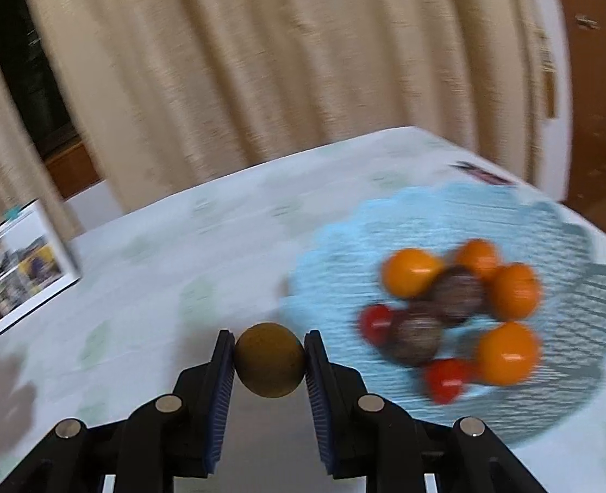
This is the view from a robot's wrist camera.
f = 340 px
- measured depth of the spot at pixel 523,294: 17 centimetres
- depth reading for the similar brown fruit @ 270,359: 11 centimetres
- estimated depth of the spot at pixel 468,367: 16 centimetres
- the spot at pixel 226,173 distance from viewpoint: 78 centimetres
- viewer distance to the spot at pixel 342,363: 19 centimetres
